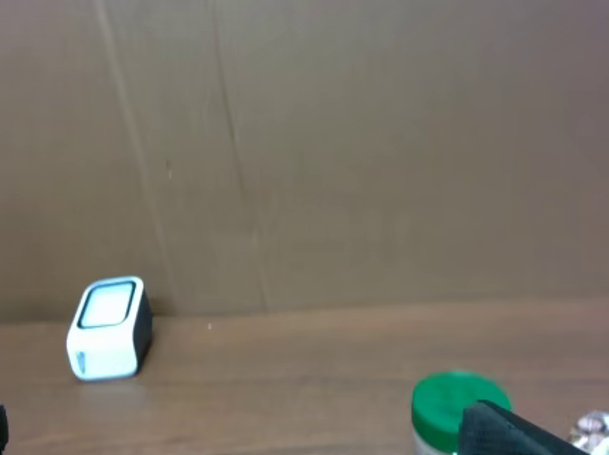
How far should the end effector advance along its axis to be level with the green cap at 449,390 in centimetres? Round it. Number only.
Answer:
19
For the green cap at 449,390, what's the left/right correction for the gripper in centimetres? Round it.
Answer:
right: 15
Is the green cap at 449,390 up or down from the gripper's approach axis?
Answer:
down
